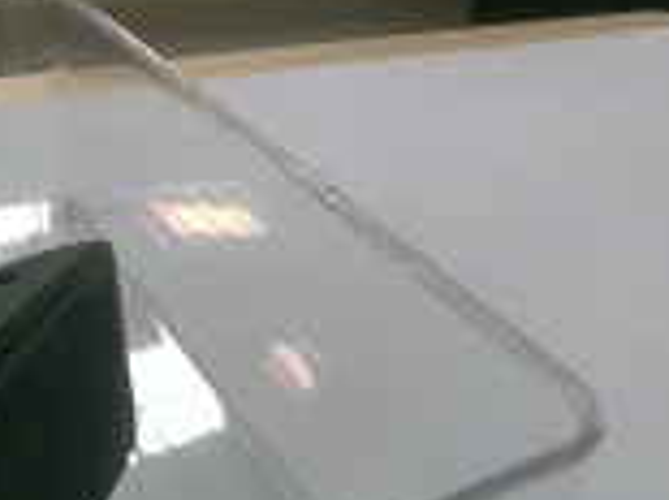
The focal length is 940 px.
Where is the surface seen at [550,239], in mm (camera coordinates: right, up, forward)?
(80, 4, 336)

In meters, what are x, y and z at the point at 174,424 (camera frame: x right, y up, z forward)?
(-0.038, -0.043, 0.241)

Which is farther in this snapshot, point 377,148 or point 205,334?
point 377,148

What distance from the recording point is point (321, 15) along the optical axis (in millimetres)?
1831

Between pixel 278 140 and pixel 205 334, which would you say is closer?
pixel 205 334

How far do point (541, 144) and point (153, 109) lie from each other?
0.221 meters

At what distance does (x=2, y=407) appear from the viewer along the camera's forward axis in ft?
0.233

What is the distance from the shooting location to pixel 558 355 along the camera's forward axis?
27.1cm

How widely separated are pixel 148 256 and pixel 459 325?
14.6cm

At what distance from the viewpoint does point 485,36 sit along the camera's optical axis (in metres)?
0.655

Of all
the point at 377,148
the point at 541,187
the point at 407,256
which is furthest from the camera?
the point at 377,148

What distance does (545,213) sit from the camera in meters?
0.353

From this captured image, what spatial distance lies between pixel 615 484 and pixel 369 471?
0.241 ft

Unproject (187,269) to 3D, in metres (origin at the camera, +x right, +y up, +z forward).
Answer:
(-0.036, -0.005, 0.247)

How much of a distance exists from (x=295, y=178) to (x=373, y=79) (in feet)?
1.018

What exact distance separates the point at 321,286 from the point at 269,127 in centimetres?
24.8

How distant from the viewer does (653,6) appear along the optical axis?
1410 mm

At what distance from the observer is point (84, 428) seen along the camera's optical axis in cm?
8.3

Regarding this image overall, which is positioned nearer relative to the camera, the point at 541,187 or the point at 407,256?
the point at 407,256

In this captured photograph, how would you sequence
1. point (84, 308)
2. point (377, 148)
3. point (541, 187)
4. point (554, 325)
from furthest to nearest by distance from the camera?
point (377, 148) → point (541, 187) → point (554, 325) → point (84, 308)

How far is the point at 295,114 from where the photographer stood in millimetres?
438

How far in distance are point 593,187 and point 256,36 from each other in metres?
1.477

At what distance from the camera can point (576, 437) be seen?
4.79 inches
